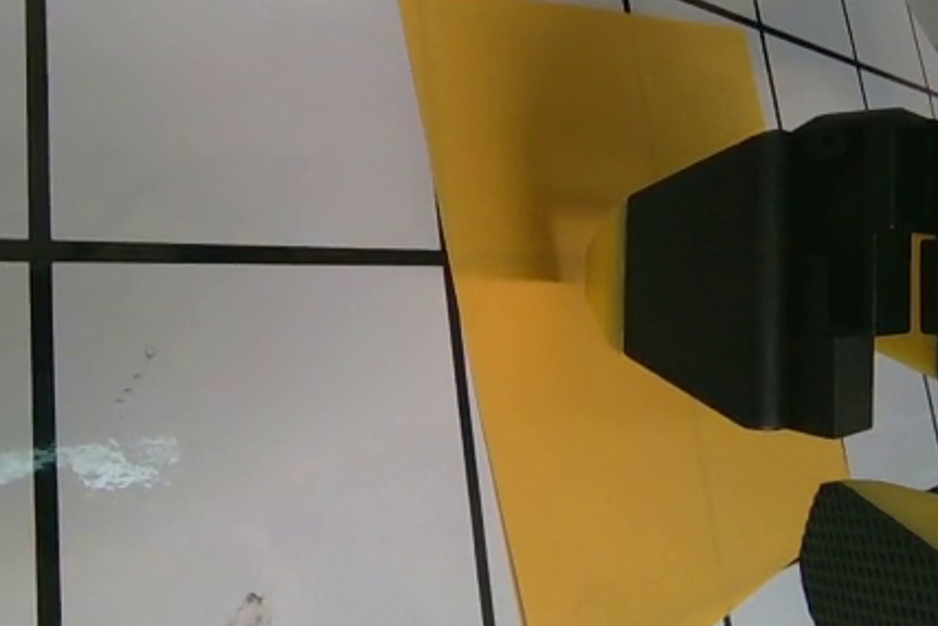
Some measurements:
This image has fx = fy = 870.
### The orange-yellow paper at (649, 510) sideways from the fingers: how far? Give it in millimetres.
Right by 76 mm

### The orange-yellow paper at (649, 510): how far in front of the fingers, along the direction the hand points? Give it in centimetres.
Approximately 11.2 cm

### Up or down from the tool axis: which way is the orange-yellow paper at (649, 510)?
Down

